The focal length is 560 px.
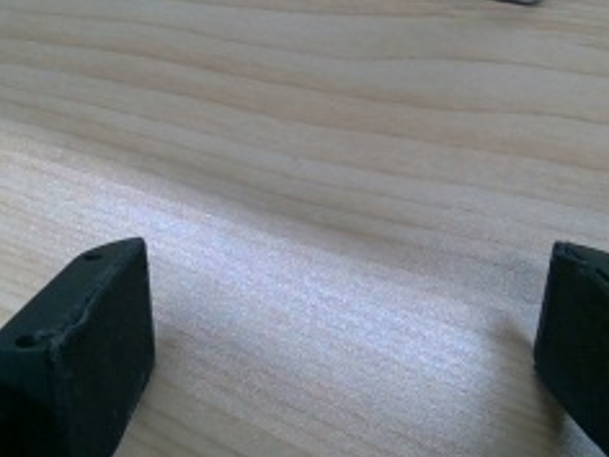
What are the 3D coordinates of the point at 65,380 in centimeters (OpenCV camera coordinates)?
(-2.7, 1.7, 6.1)

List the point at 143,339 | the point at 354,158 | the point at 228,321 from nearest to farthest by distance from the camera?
the point at 143,339 < the point at 228,321 < the point at 354,158

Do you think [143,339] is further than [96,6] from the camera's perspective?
No

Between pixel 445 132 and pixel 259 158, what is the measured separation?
0.143ft

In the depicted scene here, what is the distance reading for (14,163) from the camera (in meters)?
0.126

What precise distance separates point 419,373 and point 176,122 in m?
0.079

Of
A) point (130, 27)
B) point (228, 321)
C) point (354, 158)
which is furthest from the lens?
point (130, 27)

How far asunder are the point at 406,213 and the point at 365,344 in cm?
3.1

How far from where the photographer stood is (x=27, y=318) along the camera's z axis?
0.065 meters

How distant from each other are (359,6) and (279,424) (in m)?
0.111

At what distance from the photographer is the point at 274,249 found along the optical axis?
116mm

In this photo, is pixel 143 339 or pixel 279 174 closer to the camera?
pixel 143 339

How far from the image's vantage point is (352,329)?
0.108 meters

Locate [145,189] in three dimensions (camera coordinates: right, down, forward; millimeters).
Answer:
(-35, -8, 123)

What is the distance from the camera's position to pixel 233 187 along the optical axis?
12.4 centimetres

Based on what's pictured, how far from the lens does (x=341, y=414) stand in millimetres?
99

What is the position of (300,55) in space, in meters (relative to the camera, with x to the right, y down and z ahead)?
(-0.001, -0.044, 0.144)

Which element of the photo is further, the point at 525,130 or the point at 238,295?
the point at 525,130

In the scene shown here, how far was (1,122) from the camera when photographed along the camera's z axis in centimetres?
13.2

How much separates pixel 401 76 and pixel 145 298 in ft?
0.288

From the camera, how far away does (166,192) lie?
0.123 metres

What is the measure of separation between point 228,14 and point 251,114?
35mm

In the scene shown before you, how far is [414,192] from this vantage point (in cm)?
12.4
